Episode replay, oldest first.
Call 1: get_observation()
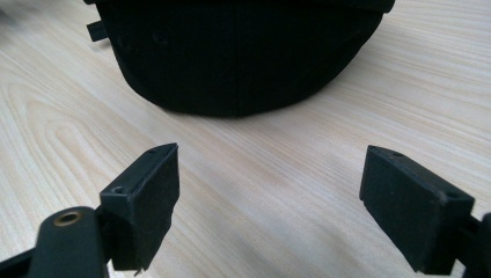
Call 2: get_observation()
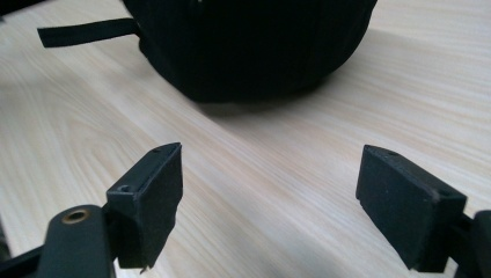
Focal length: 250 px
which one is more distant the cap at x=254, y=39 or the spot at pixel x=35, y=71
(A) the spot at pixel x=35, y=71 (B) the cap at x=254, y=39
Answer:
A
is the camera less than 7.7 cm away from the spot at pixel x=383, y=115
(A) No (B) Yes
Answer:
A
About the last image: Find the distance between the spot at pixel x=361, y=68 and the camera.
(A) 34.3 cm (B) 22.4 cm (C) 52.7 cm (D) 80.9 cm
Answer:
B
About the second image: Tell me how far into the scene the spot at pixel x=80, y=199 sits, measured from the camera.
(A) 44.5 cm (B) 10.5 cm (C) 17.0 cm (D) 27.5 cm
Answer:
C
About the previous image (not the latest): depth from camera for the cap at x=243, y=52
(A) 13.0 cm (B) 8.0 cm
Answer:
A
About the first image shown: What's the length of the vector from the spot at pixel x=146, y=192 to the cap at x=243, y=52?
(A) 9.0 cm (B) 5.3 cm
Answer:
A
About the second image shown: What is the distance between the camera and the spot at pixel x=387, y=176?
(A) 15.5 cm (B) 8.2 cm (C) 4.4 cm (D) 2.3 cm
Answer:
B
